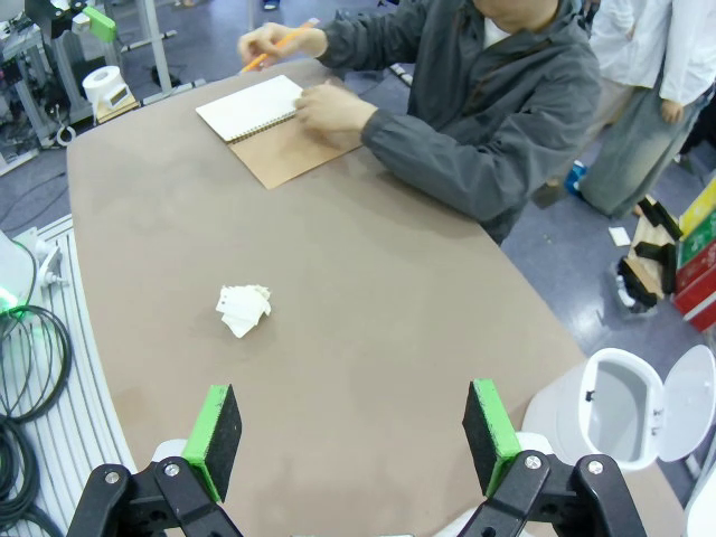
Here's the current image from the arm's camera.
Suppose someone pokes the white oval plastic bin at pixel (x=610, y=407) so it slides left in the picture; does it go toward the centre or away from the centre of the frame?
1) toward the centre
2) away from the centre
Answer: 1) toward the centre
Someone directly in front of the camera, looking back at it, wants to face the white oval plastic bin at pixel (x=610, y=407). Should they turn right or left?
1) right
2) left
Answer: 2) left
